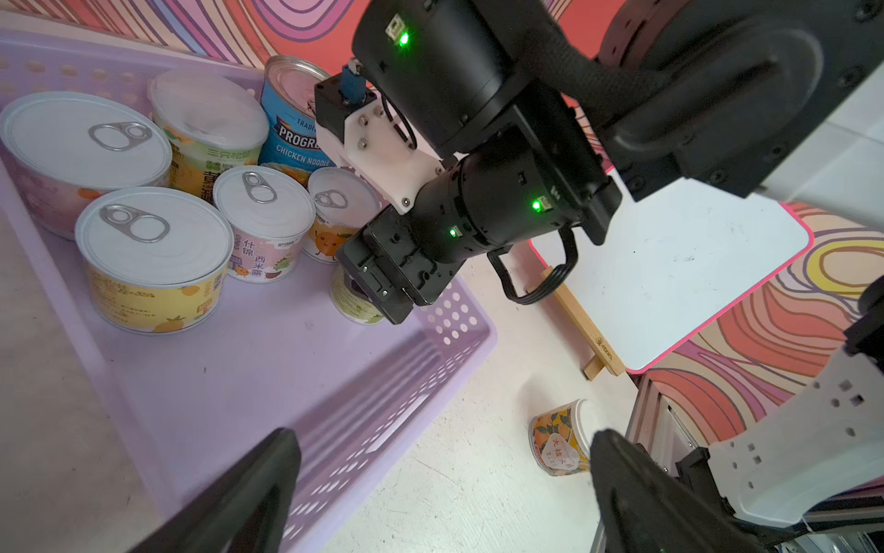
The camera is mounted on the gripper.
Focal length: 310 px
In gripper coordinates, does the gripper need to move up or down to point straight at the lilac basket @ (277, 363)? down
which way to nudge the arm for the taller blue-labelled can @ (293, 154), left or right left
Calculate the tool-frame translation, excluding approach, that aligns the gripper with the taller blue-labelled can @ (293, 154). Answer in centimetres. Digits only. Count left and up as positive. [+14.0, +4.9]
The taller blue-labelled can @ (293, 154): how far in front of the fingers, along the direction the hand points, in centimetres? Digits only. 24.1
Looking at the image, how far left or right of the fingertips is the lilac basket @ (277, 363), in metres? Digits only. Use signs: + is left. +0.136
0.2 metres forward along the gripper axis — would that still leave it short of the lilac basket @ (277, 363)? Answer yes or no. no
